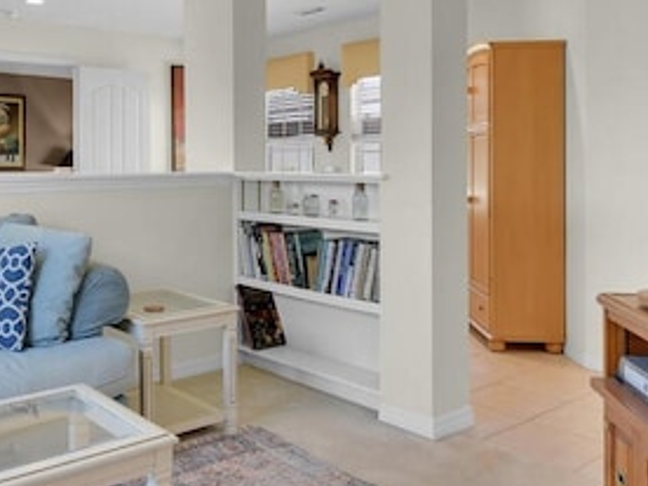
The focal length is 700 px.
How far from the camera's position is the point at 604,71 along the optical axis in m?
4.09

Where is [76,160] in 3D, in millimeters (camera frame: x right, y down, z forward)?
(-2398, -799, 6389)

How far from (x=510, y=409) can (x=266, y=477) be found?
4.64ft

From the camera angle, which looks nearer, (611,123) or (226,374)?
(226,374)

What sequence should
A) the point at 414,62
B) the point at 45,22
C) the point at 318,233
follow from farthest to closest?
the point at 45,22 → the point at 318,233 → the point at 414,62

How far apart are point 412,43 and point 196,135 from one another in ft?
5.56

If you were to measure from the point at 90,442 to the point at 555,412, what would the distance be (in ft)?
8.18

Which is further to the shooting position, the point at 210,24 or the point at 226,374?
the point at 210,24

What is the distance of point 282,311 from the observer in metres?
4.09

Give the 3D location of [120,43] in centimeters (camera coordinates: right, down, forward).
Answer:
(-208, -205, 674)

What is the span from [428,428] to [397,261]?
0.71 metres

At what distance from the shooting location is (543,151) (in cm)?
447

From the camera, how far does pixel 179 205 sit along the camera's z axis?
12.3ft

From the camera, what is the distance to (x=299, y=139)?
6790 mm

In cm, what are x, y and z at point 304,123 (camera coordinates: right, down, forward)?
(-22, -118, 674)

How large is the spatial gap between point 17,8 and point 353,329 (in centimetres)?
414

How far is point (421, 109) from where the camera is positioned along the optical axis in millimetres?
3035

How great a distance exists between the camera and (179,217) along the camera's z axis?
3746 mm

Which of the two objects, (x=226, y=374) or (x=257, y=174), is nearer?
(x=226, y=374)

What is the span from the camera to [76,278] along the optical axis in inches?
105

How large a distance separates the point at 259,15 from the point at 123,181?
1.35 metres

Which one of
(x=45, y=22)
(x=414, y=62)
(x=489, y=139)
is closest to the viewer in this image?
(x=414, y=62)

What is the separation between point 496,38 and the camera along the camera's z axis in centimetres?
542
